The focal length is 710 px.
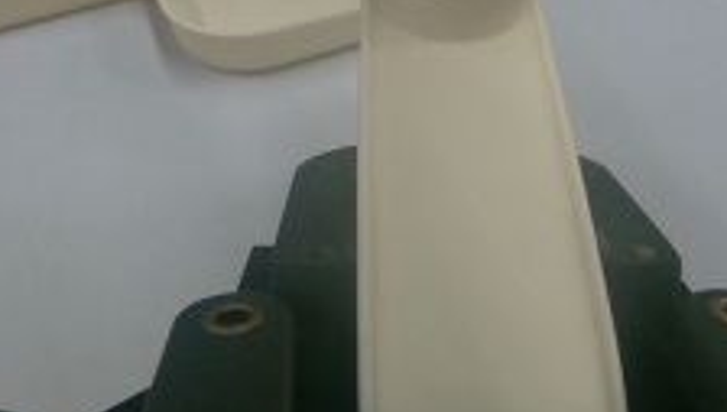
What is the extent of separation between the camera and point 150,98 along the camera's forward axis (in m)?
0.259

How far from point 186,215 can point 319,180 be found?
132 mm

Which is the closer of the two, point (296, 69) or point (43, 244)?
point (43, 244)

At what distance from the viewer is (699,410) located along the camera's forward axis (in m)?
0.065

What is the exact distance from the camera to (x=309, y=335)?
3.15 inches

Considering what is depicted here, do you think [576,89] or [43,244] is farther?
[576,89]

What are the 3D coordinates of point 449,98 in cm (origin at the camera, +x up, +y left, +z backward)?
(1.3, -1.1, -8.8)

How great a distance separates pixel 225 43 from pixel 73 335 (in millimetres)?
113

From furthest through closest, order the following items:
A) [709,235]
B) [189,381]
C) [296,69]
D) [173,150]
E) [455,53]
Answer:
[296,69]
[173,150]
[709,235]
[455,53]
[189,381]

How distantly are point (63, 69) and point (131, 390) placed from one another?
0.143 metres

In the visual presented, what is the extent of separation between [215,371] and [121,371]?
0.442 ft

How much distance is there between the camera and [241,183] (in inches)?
9.06

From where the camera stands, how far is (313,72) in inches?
10.40

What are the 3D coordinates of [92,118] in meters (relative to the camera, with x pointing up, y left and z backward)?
(0.031, 0.095, -0.254)

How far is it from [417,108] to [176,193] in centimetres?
15.6

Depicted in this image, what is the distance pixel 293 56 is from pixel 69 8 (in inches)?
4.00

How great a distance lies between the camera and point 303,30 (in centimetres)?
25.5

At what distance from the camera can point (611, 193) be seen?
91 millimetres

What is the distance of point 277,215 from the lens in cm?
22.1

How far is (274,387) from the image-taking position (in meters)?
0.064

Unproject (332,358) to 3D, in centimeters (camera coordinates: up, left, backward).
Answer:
(-1.7, 0.3, -7.9)

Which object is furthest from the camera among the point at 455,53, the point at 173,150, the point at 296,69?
the point at 296,69
